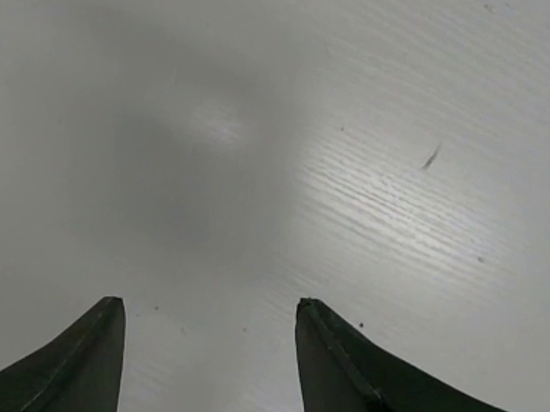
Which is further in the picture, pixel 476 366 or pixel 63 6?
pixel 476 366

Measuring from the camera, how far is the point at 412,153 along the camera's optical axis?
11.58 inches

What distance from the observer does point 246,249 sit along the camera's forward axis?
29.9cm

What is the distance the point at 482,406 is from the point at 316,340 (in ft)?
0.130

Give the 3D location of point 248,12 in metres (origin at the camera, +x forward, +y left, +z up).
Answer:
(0.282, 0.013, 0.092)

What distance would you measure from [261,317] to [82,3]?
0.594 feet

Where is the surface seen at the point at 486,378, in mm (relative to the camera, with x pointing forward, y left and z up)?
(313, -110, -91)

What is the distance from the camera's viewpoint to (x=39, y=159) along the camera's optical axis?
0.289 m

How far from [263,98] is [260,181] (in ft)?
0.134

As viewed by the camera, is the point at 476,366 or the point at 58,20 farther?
the point at 476,366

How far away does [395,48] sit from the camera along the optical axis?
11.28 inches

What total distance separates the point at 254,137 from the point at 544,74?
14.1cm

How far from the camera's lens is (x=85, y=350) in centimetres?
10.0

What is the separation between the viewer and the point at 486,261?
30.3 cm

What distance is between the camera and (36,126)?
11.27 inches

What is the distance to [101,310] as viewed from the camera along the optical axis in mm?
125

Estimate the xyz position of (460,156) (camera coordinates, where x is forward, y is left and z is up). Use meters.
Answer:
(0.295, -0.090, 0.024)

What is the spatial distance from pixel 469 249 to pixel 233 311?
0.123m

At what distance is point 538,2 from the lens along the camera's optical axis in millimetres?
285
